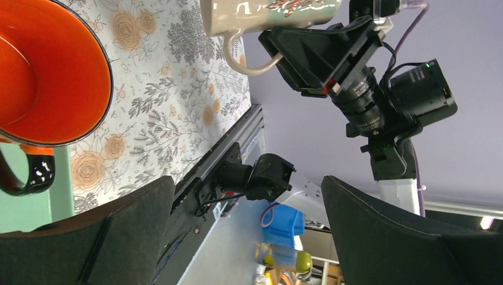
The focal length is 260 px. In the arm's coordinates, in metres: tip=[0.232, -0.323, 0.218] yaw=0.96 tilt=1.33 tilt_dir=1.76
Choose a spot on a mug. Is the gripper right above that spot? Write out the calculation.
Mug: pixel (56, 91)
Where the gripper would land: (27, 158)
Offset right in the picture ≈ 0.006 m
Offset up in the picture ≈ 0.056 m
Picture right, in the arm's axes = (cos(yaw), sin(yaw)) = (cos(0.96), sin(0.96)) = (0.574, 0.819)
Picture up, in the arm's axes = (-sin(yaw), cos(yaw)) = (-0.819, 0.574)
Move = offset right * picture right + offset up * picture up = 0.006 * (0.574, 0.819) + 0.056 * (-0.819, 0.574) = (-0.042, 0.037) m
New position = tip + move = (0.232, -0.323) + (-0.042, 0.037) = (0.190, -0.286) m
Distance to move = sqrt((-0.042)^2 + 0.037^2) = 0.056 m
Lined up (within 0.02 m)? 0.056 >= 0.02, so no
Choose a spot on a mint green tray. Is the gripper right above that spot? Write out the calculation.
Mint green tray: pixel (32, 211)
Where the gripper would land: (27, 158)
Offset right in the picture ≈ 0.001 m
Offset up in the picture ≈ -0.047 m
Picture right, in the arm's axes = (cos(yaw), sin(yaw)) = (cos(0.96), sin(0.96)) = (0.574, 0.819)
Picture up, in the arm's axes = (-sin(yaw), cos(yaw)) = (-0.819, 0.574)
Move = offset right * picture right + offset up * picture up = 0.001 * (0.574, 0.819) + (-0.047) * (-0.819, 0.574) = (0.039, -0.026) m
New position = tip + move = (0.232, -0.323) + (0.039, -0.026) = (0.271, -0.349) m
Distance to move = sqrt(0.039^2 + (-0.026)^2) = 0.047 m
Lined up (within 0.02 m)? 0.047 >= 0.02, so no
